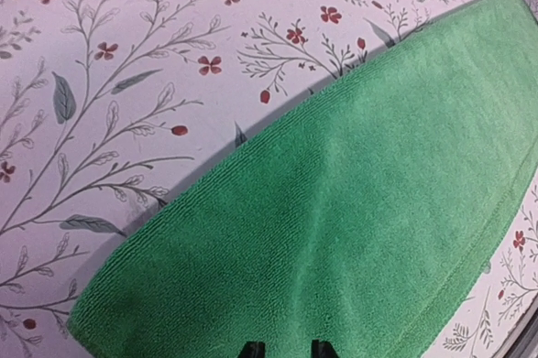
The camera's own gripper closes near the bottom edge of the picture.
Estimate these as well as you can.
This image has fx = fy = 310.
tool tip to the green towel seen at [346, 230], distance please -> 78 millimeters
